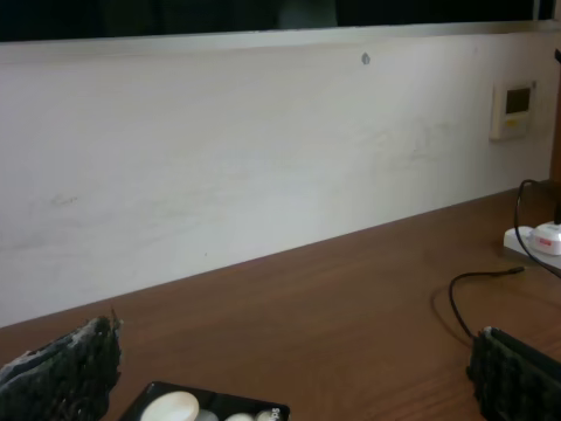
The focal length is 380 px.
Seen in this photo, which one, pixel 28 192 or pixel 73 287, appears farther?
pixel 73 287

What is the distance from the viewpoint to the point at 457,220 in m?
0.779

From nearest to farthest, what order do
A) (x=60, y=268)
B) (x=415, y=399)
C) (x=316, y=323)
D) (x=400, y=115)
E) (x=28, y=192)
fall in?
1. (x=415, y=399)
2. (x=316, y=323)
3. (x=28, y=192)
4. (x=60, y=268)
5. (x=400, y=115)

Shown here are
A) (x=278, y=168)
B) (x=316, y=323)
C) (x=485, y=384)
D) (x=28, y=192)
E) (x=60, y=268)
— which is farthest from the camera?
(x=278, y=168)

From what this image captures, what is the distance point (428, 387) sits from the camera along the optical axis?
38.2 cm

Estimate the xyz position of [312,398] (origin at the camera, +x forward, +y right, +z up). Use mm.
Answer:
(388, 34, -193)

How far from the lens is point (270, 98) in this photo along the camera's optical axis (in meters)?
0.634

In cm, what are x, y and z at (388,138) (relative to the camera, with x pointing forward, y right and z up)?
(74.4, 21.6, 14.3)

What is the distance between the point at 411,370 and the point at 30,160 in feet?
1.824

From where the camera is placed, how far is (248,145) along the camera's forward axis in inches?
25.27

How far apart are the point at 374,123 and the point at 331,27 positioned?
19.8cm

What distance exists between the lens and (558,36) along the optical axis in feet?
2.781

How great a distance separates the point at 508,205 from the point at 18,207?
0.926 meters

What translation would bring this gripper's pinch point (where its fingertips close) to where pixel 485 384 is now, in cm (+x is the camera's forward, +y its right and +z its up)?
(-0.4, 4.7, -1.0)

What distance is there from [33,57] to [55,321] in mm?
369

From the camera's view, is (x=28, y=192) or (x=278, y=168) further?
(x=278, y=168)

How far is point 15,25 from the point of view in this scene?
545mm

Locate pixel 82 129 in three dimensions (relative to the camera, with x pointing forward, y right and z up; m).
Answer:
(0.546, -0.277, 0.114)

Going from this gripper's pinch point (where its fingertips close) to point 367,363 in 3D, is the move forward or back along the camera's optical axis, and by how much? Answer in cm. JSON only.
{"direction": "forward", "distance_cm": 33.0}

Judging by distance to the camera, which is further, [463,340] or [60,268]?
[60,268]

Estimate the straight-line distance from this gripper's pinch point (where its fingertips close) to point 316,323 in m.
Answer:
0.429

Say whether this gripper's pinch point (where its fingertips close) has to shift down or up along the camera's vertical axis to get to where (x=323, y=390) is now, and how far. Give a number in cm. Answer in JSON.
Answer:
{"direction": "down", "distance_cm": 15.5}

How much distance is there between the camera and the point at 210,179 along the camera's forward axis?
0.633 m

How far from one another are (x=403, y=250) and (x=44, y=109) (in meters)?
0.596

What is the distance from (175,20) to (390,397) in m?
0.619

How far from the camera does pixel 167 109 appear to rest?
58.0cm

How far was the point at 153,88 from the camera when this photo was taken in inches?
22.26
